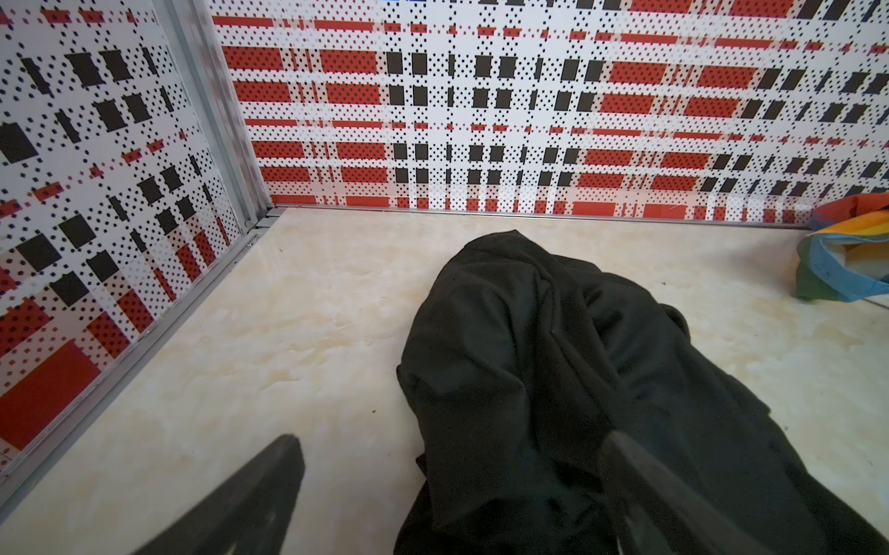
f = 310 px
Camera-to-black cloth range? 0.177 metres
